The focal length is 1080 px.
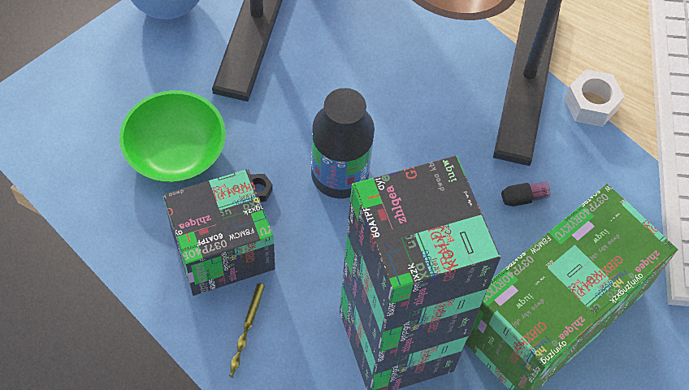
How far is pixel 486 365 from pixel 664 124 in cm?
25.1

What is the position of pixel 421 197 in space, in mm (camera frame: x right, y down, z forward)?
(44, 2, 612)

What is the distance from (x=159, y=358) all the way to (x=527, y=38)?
0.72 metres

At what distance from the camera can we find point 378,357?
0.69 m

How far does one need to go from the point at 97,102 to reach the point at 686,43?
488 millimetres

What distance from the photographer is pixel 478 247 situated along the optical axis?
23.59 inches

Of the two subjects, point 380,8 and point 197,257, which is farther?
point 380,8

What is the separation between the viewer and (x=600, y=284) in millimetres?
723

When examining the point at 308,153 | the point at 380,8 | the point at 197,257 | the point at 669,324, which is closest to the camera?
the point at 197,257

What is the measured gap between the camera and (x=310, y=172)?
33.32 inches

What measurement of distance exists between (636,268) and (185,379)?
2.593ft

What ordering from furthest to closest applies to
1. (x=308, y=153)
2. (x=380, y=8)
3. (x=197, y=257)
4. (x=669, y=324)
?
(x=380, y=8)
(x=308, y=153)
(x=669, y=324)
(x=197, y=257)

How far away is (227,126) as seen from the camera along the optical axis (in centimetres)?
86.3

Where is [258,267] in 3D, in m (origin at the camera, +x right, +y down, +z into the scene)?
(-0.063, 0.053, 0.793)

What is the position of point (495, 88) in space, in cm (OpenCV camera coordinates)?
(12.4, -8.7, 89.0)

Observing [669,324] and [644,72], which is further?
[644,72]

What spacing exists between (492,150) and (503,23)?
128mm

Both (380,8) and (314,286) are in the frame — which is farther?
(380,8)

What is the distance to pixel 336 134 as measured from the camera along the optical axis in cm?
76.7

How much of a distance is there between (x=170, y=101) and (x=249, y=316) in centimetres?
19.0

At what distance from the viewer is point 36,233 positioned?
1.47 meters

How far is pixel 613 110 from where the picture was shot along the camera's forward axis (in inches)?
34.16

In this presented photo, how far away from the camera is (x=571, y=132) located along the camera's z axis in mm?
873
